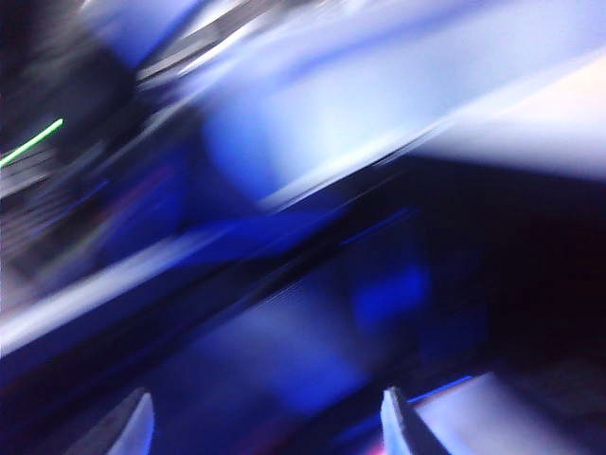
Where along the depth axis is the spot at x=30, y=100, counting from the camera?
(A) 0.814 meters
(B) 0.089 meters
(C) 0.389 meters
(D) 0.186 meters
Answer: (D) 0.186 meters
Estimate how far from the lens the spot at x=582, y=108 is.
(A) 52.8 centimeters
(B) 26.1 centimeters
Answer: (B) 26.1 centimeters
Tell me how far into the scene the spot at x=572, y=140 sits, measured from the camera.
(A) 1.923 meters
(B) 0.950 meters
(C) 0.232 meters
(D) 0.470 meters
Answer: (C) 0.232 meters
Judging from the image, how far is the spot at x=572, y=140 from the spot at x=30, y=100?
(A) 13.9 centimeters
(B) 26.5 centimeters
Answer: (B) 26.5 centimeters
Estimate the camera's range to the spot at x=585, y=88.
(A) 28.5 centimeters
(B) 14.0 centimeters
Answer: (A) 28.5 centimeters
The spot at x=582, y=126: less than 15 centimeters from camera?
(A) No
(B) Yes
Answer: (A) No
